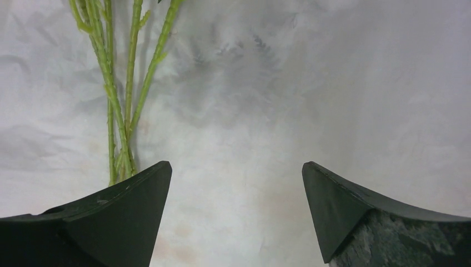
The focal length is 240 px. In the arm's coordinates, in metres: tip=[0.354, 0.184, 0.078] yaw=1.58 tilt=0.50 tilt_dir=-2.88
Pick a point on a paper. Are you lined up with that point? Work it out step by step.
Paper: at (298, 82)
Spot straight below the gripper: (247, 126)
Offset right in the image ~ 0.041 m
Offset up in the image ~ 0.041 m
Image right, in the arm's axes = (cos(yaw), sin(yaw)) = (cos(1.58), sin(1.58)) = (-0.009, 1.000)
Image up, in the arm's axes = (-sin(yaw), cos(yaw)) = (-1.000, -0.009)
Move = offset right * image right + offset up * image up = 0.041 * (-0.009, 1.000) + 0.041 * (-1.000, -0.009) = (-0.041, 0.041) m
Goal = tip + move = (0.354, 0.184) + (-0.041, 0.041) = (0.313, 0.225) m
Length of the move = sqrt((-0.041)**2 + 0.041**2) = 0.058 m
Lined up (within 0.02 m)? 0.058 >= 0.02, so no
